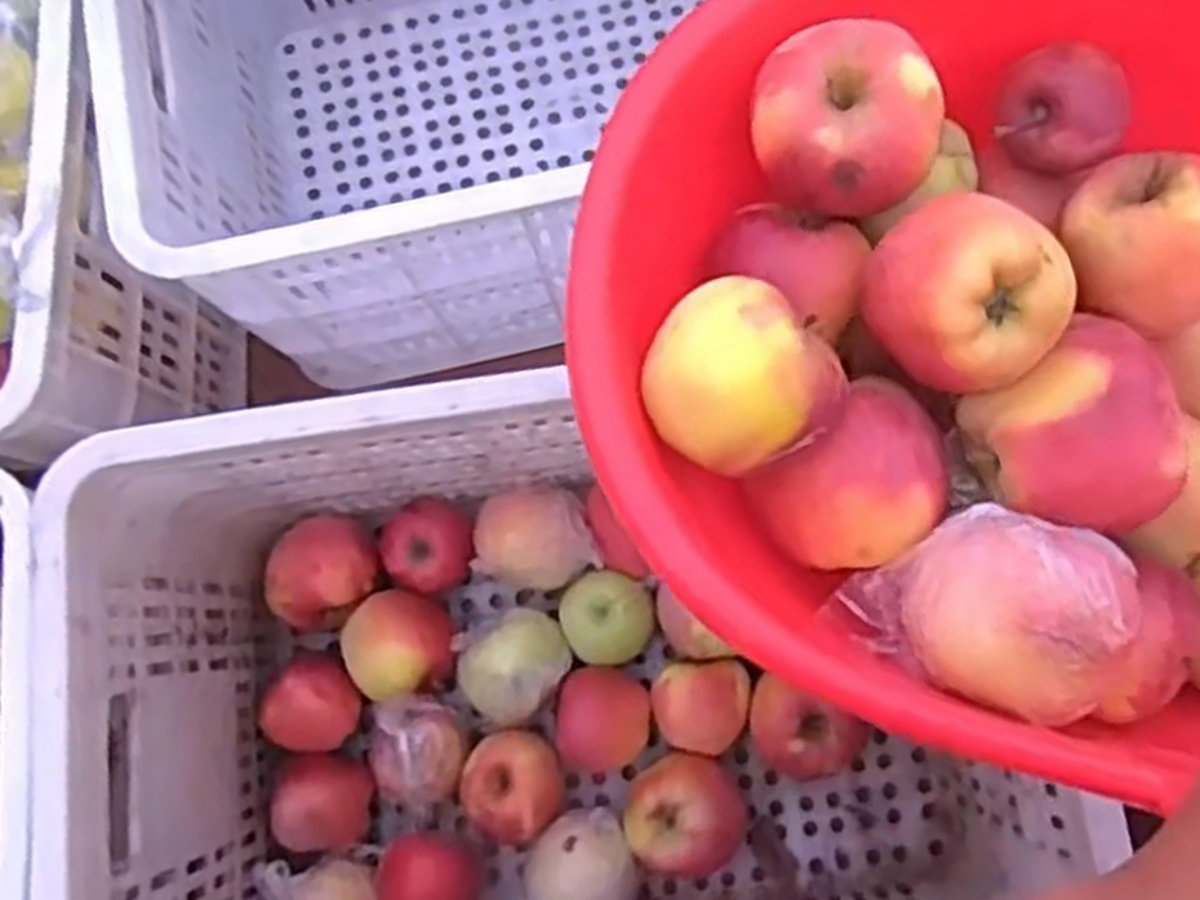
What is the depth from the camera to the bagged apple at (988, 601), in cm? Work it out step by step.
Edge pixels: (845, 582), (1111, 689)
Physical size parallel to the image plane ≈ 11.0 cm
Size in the image = √((1111 - 845)² + (689 - 582)²) = 287 px
Focal length ≈ 1100 px
Distance = focal length × physical size / size in the image = 1100 × 11.0 / 287 = 42.2 cm
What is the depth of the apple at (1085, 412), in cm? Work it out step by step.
Edge pixels: (993, 499), (1168, 371)
Physical size parallel to the image plane ≈ 8.9 cm
Size in the image = √((1168 - 993)² + (499 - 371)²) = 217 px
Distance = focal length × physical size / size in the image = 1100 × 8.9 / 217 = 45.1 cm
